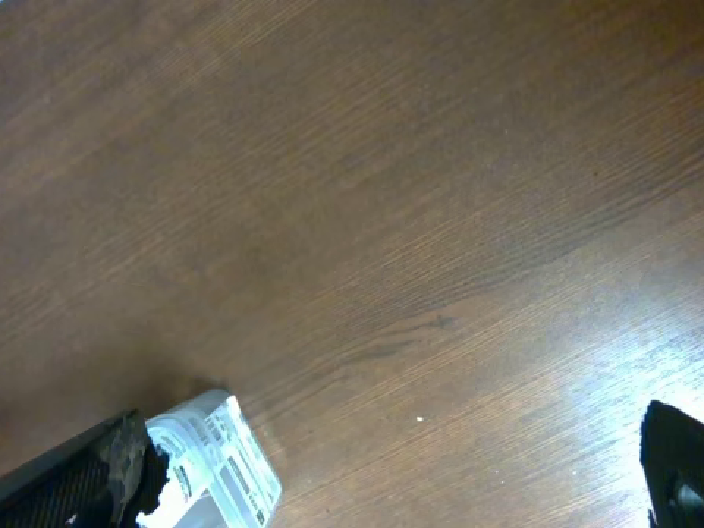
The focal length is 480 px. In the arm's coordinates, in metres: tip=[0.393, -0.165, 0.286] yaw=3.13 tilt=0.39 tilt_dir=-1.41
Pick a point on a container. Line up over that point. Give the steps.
Container: at (223, 486)
Spot straight below the gripper: (403, 288)
Offset right in the picture ≈ -0.120 m
Offset up in the picture ≈ -0.128 m
Picture right, in the arm's axes = (cos(yaw), sin(yaw)) = (cos(3.13), sin(3.13)) = (-1.000, 0.012)
Picture up, in the arm's axes = (-sin(yaw), cos(yaw)) = (-0.012, -1.000)
Move = offset right × picture right + offset up × picture up = -0.120 × (-1.000, 0.012) + (-0.128) × (-0.012, -1.000) = (0.122, 0.127) m
New position = tip + move = (0.393, -0.165) + (0.122, 0.127) = (0.515, -0.038) m
Distance to move = √(0.122² + 0.127²) = 0.176 m
Lined up before the move (within 0.02 m)? 0.176 ≥ 0.02, so no
